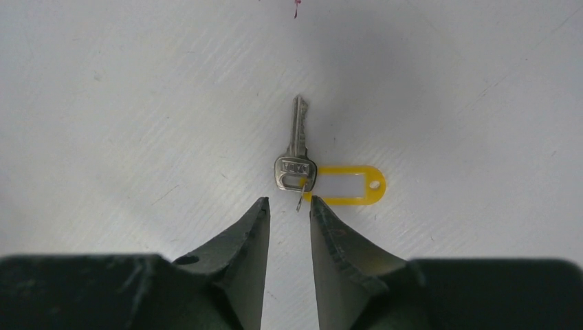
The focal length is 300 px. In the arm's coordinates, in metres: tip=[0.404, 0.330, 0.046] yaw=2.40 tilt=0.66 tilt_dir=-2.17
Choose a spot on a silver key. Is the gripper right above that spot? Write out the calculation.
Silver key: at (294, 168)
Spot straight below the gripper: (294, 189)
Error right in the image ≈ 0.000 m
Error up in the image ≈ 0.013 m
Image right, in the arm's axes = (cos(yaw), sin(yaw)) = (cos(2.40), sin(2.40)) = (-0.737, 0.675)
Image up, in the arm's axes = (-sin(yaw), cos(yaw)) = (-0.675, -0.737)
Move = error right × image right + error up × image up = 0.000 × (-0.737, 0.675) + 0.013 × (-0.675, -0.737) = (-0.009, -0.010) m
Target = tip + move = (0.404, 0.330) + (-0.009, -0.010) = (0.395, 0.320) m
Distance to move = √((-0.009)² + (-0.010)²) = 0.013 m
Lined up (within 0.02 m)? 0.013 < 0.02, so yes
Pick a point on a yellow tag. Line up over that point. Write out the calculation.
Yellow tag: at (375, 182)
Spot straight below the gripper: (294, 189)
Error right in the image ≈ 0.046 m
Error up in the image ≈ 0.005 m
Image right, in the arm's axes = (cos(yaw), sin(yaw)) = (cos(2.40), sin(2.40)) = (-0.737, 0.675)
Image up, in the arm's axes = (-sin(yaw), cos(yaw)) = (-0.675, -0.737)
Move = error right × image right + error up × image up = 0.046 × (-0.737, 0.675) + 0.005 × (-0.675, -0.737) = (-0.037, 0.027) m
Target = tip + move = (0.404, 0.330) + (-0.037, 0.027) = (0.367, 0.357) m
Distance to move = √((-0.037)² + 0.027²) = 0.046 m
Lined up before moving (within 0.02 m)? 0.046 ≥ 0.02, so no
